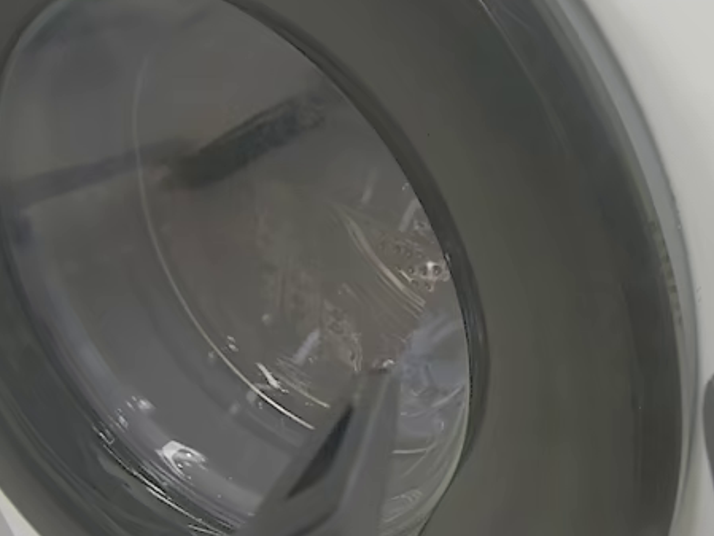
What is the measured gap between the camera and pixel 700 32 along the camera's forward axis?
233mm

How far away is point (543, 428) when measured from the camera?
0.967ft

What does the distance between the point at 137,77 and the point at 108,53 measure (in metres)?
0.015

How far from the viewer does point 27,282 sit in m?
0.494

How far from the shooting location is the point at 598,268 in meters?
0.250

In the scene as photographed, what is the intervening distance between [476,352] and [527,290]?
0.148 ft

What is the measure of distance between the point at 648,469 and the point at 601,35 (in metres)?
0.152

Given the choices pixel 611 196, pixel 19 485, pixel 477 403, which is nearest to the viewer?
pixel 611 196

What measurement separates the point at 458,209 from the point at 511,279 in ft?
0.103

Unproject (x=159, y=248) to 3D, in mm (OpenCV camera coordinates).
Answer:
(-108, -10, 472)

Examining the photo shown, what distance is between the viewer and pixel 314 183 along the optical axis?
0.392 metres

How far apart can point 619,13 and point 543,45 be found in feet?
0.124

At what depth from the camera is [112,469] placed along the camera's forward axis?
0.503m

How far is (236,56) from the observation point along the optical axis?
37.2 centimetres

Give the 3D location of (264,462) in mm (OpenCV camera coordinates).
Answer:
(-55, 116, 482)

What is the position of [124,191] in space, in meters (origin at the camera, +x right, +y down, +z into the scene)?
(-0.122, -0.040, 0.459)

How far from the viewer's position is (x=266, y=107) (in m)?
0.380

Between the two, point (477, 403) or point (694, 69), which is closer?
point (694, 69)

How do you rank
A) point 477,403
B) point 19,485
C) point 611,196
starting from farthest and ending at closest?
point 19,485, point 477,403, point 611,196

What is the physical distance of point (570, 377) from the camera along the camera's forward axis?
0.276 metres

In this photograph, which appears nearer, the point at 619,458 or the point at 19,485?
the point at 619,458

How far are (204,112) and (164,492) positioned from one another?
23.4 centimetres
